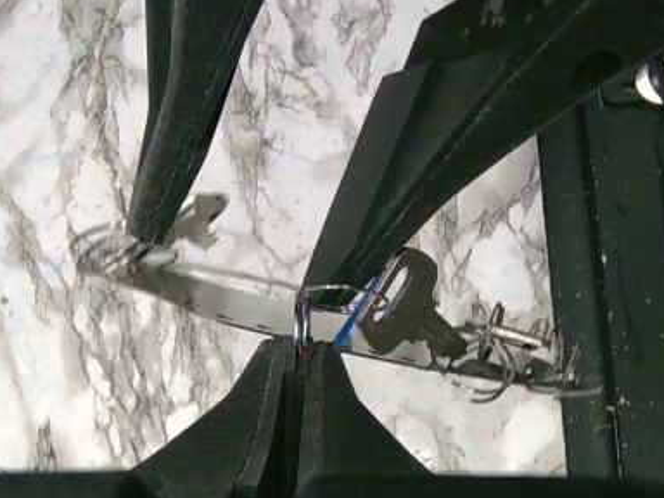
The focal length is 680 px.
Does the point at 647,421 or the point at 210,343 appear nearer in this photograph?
the point at 647,421

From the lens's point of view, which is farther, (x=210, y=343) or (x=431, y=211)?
(x=210, y=343)

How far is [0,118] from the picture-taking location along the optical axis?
0.563 meters

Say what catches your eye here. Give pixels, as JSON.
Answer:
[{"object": "keyring", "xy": [306, 312]}, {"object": "keys", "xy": [405, 305]}]

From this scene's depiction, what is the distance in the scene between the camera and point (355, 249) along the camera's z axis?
0.482 feet

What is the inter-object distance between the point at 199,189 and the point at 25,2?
0.777 ft

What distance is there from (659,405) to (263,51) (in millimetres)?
362

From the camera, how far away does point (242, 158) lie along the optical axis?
500 mm

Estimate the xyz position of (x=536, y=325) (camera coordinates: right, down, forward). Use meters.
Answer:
(0.131, 0.049, 0.431)

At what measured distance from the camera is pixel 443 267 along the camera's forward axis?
1.480ft

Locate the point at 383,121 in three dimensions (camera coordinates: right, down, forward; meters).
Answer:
(0.012, -0.029, 0.158)

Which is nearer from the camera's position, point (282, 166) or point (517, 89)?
point (517, 89)

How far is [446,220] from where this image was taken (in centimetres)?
45.5

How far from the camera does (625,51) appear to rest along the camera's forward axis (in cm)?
11.3

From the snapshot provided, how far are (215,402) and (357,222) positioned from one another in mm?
363

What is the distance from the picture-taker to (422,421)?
0.441 metres

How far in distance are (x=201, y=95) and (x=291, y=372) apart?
52mm

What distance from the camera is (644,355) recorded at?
1.355 feet
